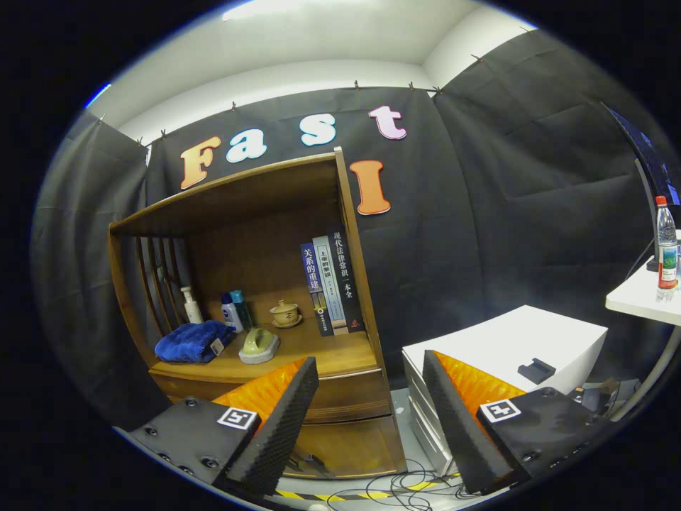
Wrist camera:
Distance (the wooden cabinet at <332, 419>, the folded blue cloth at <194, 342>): 362 mm
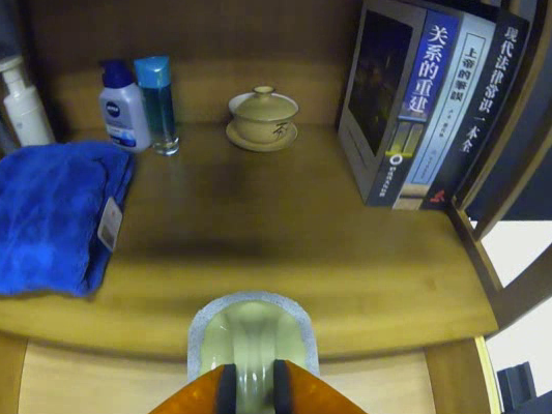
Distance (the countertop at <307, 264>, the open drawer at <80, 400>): 317 mm
